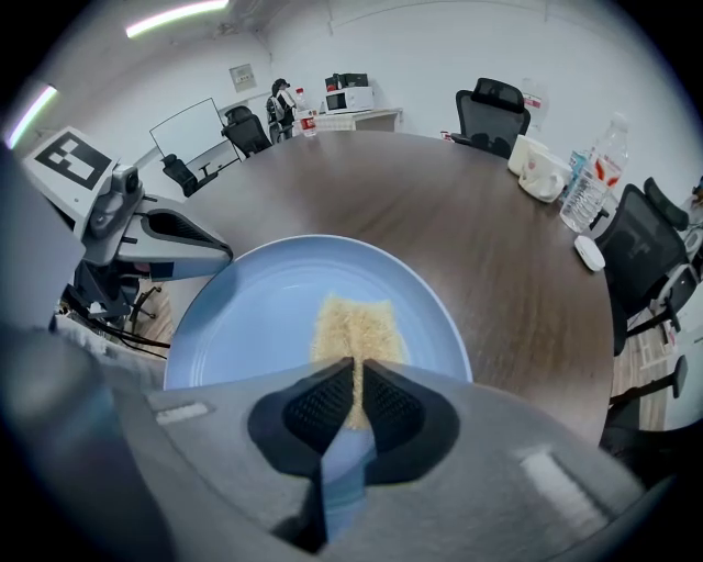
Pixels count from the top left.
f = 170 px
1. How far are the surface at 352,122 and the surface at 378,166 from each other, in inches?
About 68.6 in.
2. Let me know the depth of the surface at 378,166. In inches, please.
About 12.6 in.
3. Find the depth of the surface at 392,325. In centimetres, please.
About 12.5 cm.
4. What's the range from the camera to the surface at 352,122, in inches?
About 54.2 in.
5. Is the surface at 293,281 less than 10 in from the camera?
Yes.
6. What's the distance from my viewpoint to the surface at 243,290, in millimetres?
About 159 mm.
